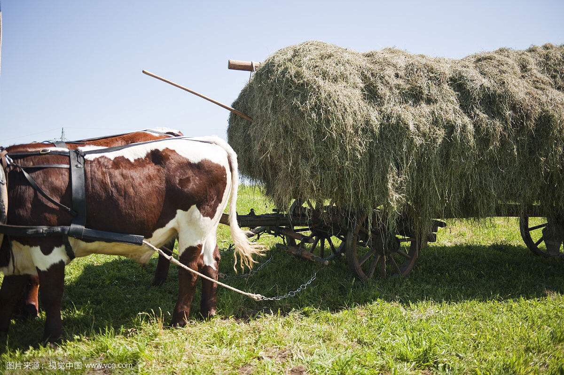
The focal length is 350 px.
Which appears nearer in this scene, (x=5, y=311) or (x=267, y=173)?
(x=5, y=311)

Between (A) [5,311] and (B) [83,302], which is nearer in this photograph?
(A) [5,311]

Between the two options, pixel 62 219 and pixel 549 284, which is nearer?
pixel 62 219

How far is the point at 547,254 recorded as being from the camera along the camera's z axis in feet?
20.1

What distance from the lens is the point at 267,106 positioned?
4.09 m

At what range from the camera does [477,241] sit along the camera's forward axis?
24.4 ft

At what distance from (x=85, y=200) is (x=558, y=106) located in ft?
18.5

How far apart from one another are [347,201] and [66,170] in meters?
2.88

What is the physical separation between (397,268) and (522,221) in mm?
2886

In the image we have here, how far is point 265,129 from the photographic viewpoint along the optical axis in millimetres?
4070

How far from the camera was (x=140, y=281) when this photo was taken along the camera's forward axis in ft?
16.2

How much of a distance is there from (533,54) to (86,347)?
22.4ft

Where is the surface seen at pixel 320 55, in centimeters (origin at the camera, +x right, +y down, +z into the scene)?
(46, -159, 426)

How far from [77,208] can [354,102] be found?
2979mm

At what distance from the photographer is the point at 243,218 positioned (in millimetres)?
4504

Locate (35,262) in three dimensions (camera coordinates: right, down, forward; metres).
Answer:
(-2.13, 0.65, 3.06)

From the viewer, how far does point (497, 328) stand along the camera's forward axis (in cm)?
358

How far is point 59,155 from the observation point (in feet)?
10.5

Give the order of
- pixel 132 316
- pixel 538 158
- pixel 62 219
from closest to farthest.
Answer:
1. pixel 62 219
2. pixel 132 316
3. pixel 538 158

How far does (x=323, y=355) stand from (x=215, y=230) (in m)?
1.63

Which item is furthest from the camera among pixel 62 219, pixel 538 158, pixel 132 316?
pixel 538 158

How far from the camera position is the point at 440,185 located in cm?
427

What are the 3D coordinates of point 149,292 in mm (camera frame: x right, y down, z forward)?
(-1656, 1315, 4426)
